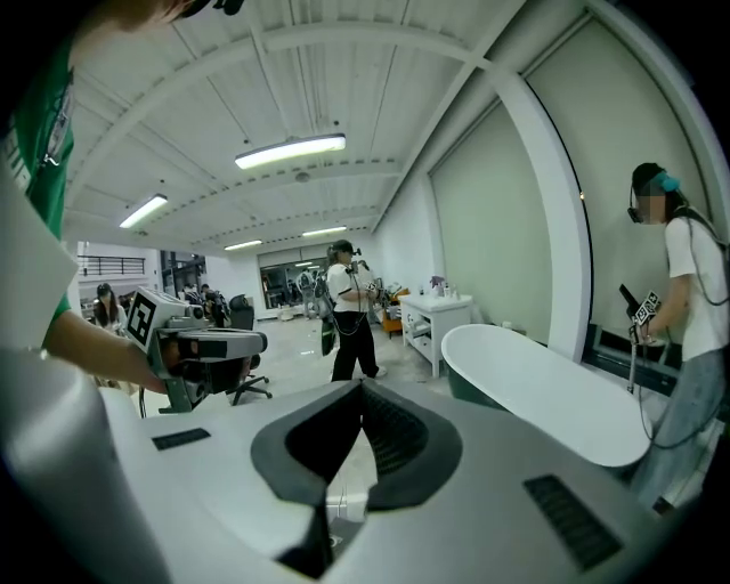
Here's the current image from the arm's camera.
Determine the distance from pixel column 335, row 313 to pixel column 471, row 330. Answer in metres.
1.14m
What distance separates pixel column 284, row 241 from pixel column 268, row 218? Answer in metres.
0.87m
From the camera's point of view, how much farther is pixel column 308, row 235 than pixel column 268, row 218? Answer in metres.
0.81m
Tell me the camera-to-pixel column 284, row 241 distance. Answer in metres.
4.49m
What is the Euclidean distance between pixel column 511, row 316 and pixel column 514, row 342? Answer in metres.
0.46m
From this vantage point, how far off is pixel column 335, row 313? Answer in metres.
1.53m
